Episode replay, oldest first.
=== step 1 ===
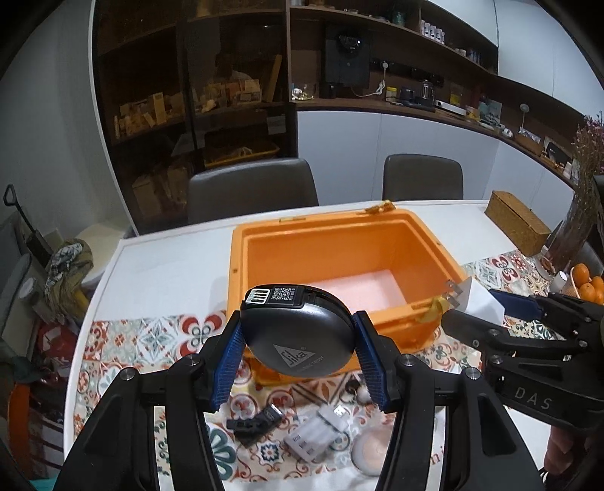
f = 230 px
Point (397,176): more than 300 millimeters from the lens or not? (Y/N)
Y
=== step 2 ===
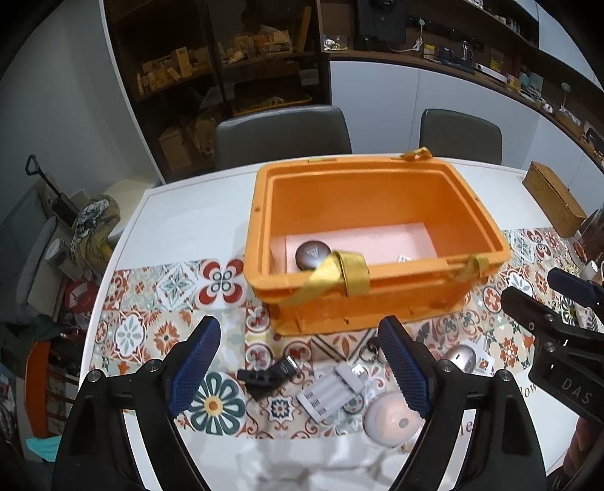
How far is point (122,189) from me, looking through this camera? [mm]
1125
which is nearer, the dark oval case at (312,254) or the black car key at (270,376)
black car key
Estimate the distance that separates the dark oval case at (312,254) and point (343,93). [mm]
753
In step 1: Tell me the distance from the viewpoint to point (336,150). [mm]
919
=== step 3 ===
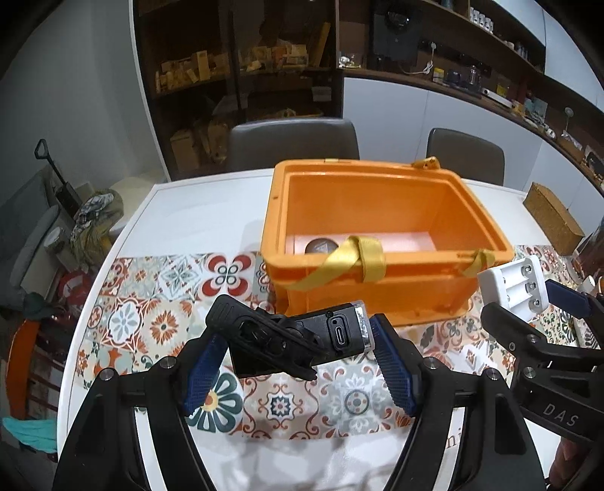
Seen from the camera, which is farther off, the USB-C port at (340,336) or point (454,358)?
point (454,358)
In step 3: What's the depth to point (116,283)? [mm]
355
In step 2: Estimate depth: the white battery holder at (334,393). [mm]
249
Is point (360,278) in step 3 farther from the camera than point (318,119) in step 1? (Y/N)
N
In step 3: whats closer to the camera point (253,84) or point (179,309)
point (179,309)
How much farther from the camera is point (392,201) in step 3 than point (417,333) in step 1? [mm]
50
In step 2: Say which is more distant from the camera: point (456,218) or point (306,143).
point (306,143)
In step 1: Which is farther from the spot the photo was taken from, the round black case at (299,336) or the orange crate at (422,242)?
orange crate
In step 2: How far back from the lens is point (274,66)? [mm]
995
